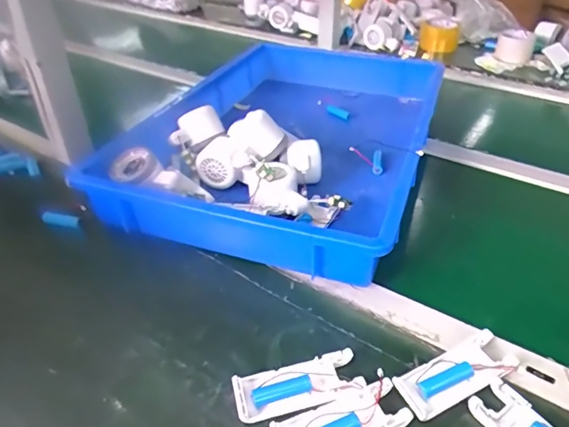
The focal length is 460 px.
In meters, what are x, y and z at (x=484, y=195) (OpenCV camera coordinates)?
(0.320, -0.029, 0.720)

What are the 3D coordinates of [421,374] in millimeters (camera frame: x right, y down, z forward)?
(117, 137, 385)

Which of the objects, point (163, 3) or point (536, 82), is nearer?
point (536, 82)

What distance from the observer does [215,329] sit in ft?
1.44

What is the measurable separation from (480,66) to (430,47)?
152mm

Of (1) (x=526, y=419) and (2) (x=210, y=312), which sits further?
(2) (x=210, y=312)

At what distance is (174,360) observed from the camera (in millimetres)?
410

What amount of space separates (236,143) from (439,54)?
0.74 metres

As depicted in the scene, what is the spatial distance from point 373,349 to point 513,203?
44.6 cm

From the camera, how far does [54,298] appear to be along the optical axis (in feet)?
1.56

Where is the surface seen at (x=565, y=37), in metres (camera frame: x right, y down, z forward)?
(0.614, -0.385, 0.978)

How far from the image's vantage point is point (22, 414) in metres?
0.38

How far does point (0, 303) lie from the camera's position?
0.47 metres

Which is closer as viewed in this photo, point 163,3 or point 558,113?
point 558,113

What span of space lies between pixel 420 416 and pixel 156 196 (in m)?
0.33

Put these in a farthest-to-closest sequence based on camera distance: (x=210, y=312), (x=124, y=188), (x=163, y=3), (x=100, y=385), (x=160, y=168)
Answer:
(x=163, y=3) > (x=160, y=168) > (x=124, y=188) > (x=210, y=312) > (x=100, y=385)

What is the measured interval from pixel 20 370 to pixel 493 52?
3.547ft

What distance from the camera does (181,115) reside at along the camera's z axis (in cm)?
61.5

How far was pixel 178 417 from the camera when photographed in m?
0.37

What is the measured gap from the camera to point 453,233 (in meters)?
0.74

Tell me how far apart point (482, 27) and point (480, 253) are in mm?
642

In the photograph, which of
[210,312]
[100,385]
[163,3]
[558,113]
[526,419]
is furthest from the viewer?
[163,3]

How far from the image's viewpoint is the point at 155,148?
605 mm
